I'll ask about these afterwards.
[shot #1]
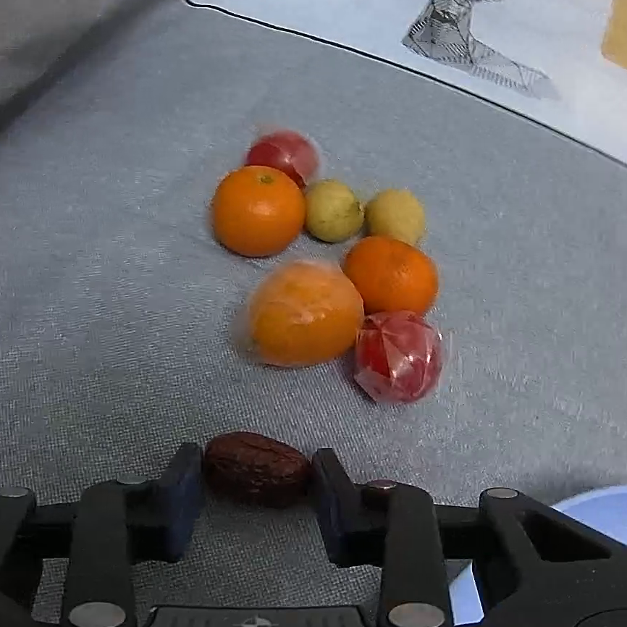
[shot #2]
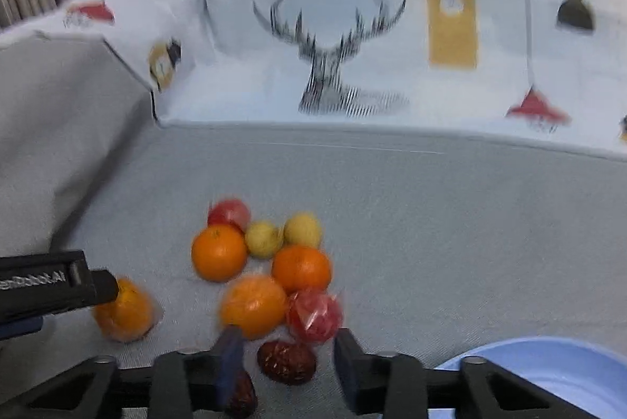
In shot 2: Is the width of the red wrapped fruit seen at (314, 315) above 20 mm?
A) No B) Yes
B
